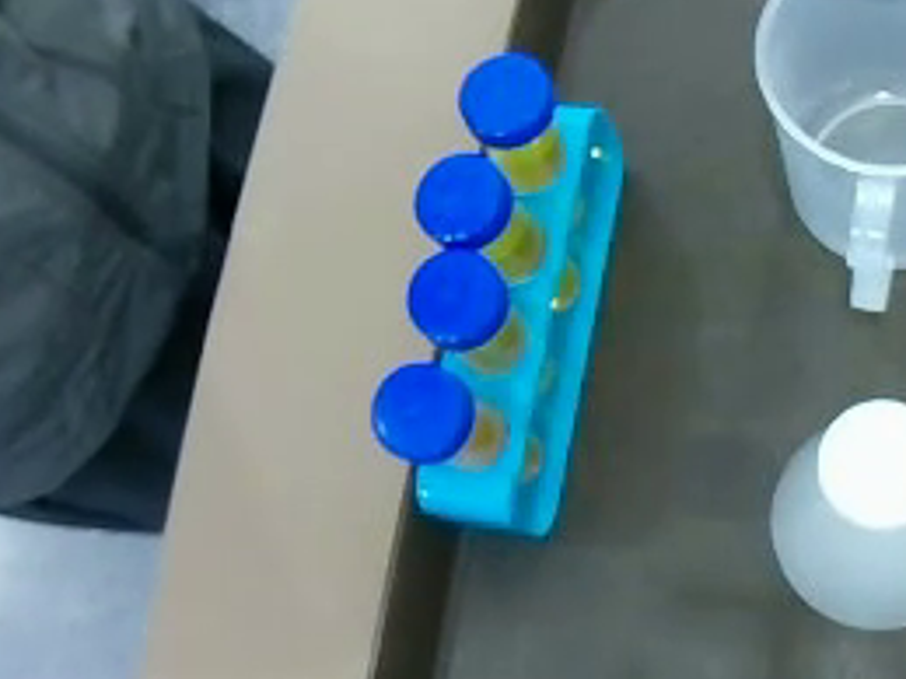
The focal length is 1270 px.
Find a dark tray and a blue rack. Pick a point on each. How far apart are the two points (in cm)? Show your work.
Dark tray: at (596, 663), depth ≈ 51.1 cm
Blue rack: at (508, 498), depth ≈ 47.5 cm
Difference in the image plane ≈ 7.6 cm
Depth difference = 51.1 - 47.5 = 3.6 cm
Total distance = √(difference in the image plane² + depth difference²) = √(7.6² + 3.6²) = 8.4 cm
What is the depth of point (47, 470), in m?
0.69
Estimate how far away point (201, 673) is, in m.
0.55
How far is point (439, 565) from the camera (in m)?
0.52
